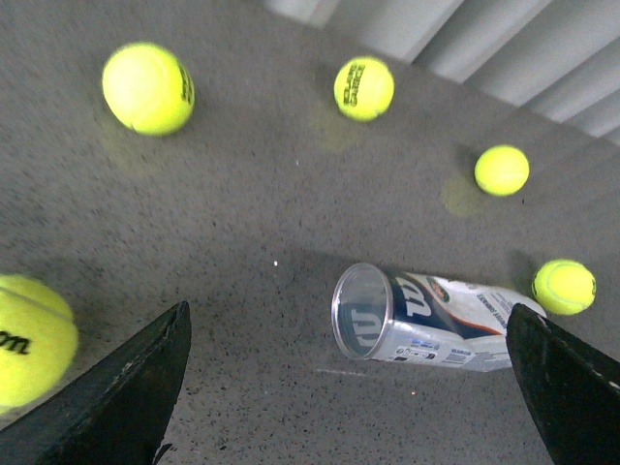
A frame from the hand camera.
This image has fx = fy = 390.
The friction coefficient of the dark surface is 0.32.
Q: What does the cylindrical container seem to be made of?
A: Clear plastic
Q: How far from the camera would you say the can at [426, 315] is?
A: 0.299 m.
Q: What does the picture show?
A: Several yellow-green tennis balls and a clear cylindrical container with a printed label lie on a dark surface, with black gripper fingers at the bottom edge.
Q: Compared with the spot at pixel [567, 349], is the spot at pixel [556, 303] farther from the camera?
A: Yes.
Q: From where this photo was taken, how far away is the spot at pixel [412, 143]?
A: 0.516 m.
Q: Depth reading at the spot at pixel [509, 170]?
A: 0.494 m.
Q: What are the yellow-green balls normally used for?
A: They are normally used for playing tennis.
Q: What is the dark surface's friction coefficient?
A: The dark surface's friction coefficient is 0.32.
